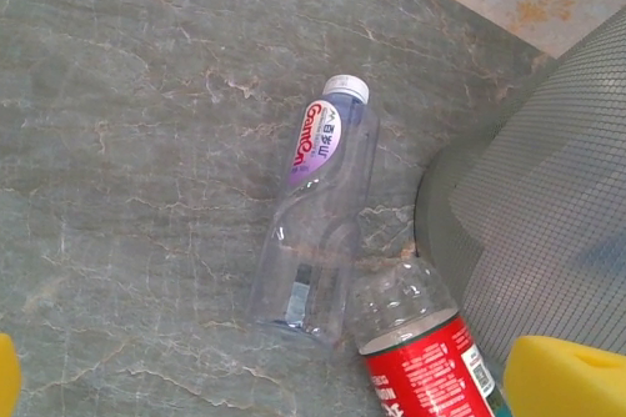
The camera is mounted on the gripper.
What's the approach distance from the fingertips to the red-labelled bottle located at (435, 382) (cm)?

11.9 centimetres ahead.

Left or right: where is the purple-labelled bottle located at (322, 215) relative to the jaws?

For the purple-labelled bottle located at (322, 215), it's right.

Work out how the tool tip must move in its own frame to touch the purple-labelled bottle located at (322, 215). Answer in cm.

It's 3.6 centimetres right, 7.6 centimetres down and 18.5 centimetres forward.

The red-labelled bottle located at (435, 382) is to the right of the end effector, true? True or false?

true

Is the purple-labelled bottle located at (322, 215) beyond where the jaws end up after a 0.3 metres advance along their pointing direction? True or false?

false

